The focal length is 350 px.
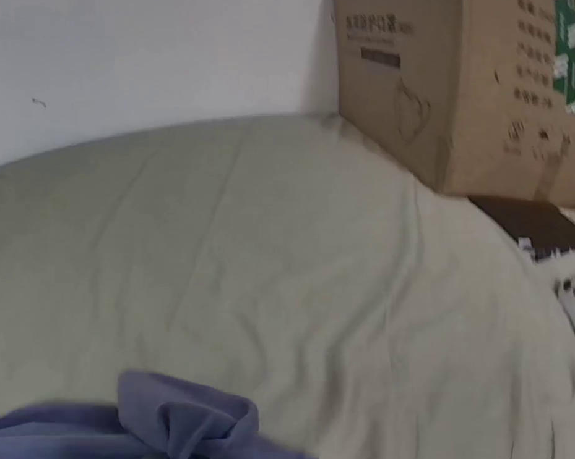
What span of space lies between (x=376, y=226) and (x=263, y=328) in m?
0.25

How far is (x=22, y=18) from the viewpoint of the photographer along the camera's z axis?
2.438 feet

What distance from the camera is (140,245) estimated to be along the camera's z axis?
43.8cm

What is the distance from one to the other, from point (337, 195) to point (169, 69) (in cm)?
69.5

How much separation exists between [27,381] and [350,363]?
0.990ft

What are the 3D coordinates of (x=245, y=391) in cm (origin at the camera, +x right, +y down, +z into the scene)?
(-2.9, 12.8, 26.0)

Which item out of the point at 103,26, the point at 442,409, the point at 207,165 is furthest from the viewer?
the point at 103,26

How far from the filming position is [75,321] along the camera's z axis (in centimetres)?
31.2

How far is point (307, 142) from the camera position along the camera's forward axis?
0.82 m

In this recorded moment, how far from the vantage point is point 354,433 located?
0.23 meters

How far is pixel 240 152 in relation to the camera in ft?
2.47

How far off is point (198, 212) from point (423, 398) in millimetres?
388

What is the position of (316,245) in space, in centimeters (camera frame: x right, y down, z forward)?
(3.7, 1.9, 44.7)

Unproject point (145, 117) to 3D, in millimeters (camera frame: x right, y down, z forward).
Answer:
(-407, -362, 1005)

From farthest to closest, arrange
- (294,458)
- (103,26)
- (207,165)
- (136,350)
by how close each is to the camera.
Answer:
(103,26)
(207,165)
(136,350)
(294,458)

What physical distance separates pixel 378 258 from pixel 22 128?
1115mm

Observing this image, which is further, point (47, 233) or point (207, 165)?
point (207, 165)

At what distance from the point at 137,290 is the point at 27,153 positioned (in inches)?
37.68

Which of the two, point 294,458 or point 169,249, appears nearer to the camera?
point 294,458

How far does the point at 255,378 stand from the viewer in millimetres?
272

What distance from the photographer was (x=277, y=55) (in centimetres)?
100.8

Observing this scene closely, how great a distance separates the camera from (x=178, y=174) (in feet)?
2.13

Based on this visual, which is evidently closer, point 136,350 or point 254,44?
point 136,350
